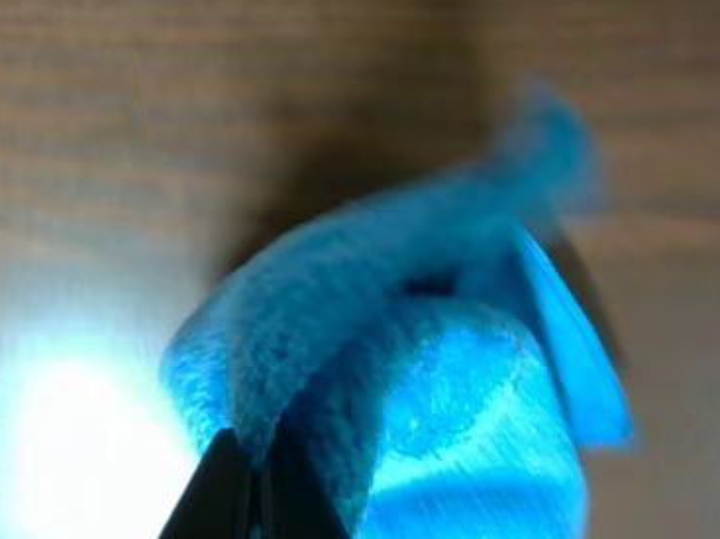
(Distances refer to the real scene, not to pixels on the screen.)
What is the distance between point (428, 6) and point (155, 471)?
0.198 metres

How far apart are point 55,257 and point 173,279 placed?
1.73 inches

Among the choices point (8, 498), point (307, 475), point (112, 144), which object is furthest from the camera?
point (8, 498)

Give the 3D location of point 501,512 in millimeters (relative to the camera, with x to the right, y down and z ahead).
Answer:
(50, 89, 249)

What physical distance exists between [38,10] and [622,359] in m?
0.247

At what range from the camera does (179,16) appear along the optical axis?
208 millimetres

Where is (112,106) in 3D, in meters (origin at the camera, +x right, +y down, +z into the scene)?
(-0.086, -0.057, 0.210)

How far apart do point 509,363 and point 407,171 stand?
76 millimetres

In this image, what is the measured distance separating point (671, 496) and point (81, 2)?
289mm

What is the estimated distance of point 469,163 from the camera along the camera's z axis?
0.234 metres

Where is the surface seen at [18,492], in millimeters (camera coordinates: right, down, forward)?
(-135, 89, 236)

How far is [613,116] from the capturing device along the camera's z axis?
23.7cm

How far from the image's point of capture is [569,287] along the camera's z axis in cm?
24.9

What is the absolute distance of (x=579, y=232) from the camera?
0.245 m

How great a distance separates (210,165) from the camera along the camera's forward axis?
220mm

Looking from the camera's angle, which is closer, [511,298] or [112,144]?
[112,144]

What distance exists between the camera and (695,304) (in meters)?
0.258

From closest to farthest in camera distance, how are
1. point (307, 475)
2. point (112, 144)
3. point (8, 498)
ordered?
point (307, 475) → point (112, 144) → point (8, 498)

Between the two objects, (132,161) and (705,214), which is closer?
(132,161)

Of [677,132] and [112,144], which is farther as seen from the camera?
[677,132]

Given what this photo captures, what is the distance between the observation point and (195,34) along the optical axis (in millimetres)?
210

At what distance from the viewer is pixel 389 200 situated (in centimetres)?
23.1

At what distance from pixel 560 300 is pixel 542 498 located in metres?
0.074
